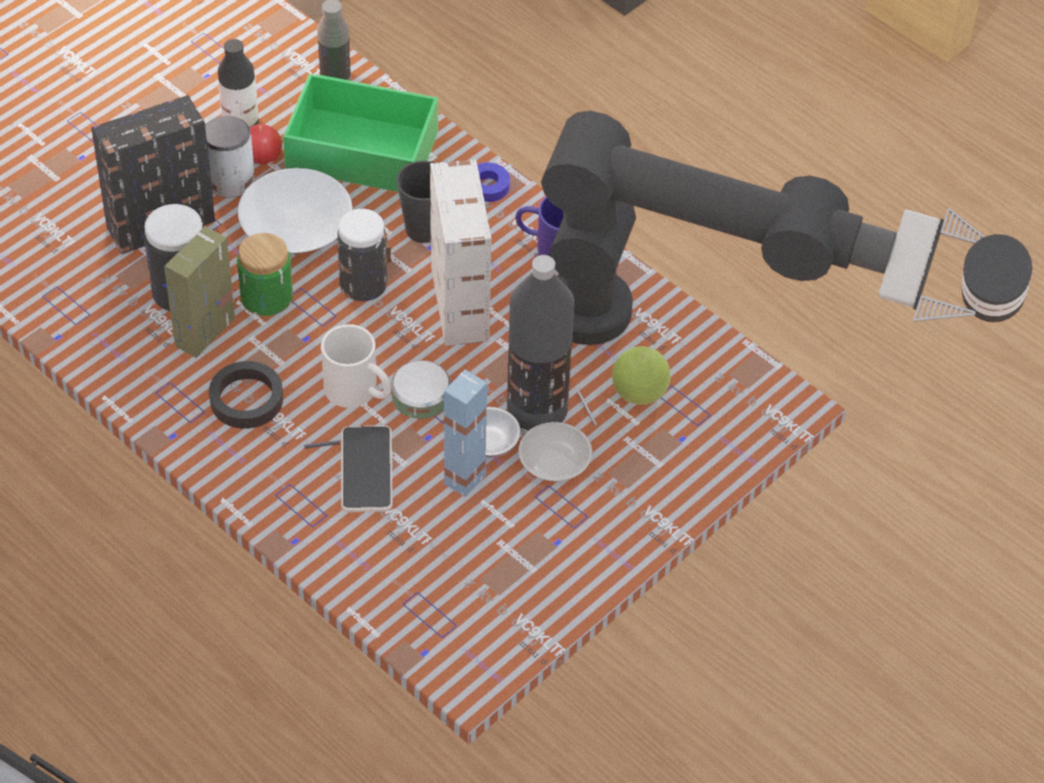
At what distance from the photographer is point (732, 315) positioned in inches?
195.03

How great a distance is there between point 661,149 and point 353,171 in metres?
1.417

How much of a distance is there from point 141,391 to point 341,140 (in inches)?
22.23

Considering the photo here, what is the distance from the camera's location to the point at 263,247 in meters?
3.715

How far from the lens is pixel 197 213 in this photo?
12.653ft

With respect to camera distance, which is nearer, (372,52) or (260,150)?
(260,150)

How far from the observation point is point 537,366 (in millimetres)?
3539

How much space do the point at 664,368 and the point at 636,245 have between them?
1.435 m

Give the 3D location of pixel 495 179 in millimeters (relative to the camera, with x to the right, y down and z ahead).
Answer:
(-41, -325, 3953)

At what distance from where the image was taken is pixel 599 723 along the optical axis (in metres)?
4.381

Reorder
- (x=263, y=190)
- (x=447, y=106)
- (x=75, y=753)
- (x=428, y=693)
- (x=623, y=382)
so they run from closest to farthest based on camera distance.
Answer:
(x=428, y=693) → (x=623, y=382) → (x=263, y=190) → (x=75, y=753) → (x=447, y=106)

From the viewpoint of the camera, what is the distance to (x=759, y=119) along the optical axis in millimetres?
5283

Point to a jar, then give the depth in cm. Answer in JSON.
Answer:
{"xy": [264, 274], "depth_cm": 370.4}

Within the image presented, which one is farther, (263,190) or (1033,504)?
(1033,504)

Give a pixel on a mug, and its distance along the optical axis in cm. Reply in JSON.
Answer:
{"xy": [351, 367], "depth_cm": 360.3}

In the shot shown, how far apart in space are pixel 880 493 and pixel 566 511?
1.273 metres

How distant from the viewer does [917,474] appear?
472.5 centimetres

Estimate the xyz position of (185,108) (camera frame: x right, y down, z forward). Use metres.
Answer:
(-0.488, -0.411, 3.736)

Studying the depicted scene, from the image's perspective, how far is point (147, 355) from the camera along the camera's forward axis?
3.725 metres
